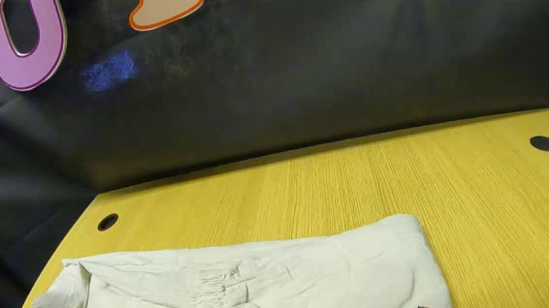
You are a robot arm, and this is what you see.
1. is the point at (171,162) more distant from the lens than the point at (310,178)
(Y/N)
Y.
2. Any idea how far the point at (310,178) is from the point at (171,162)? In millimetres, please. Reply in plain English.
Just about 288 millimetres.
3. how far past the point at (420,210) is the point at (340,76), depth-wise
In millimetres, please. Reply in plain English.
by 138 millimetres
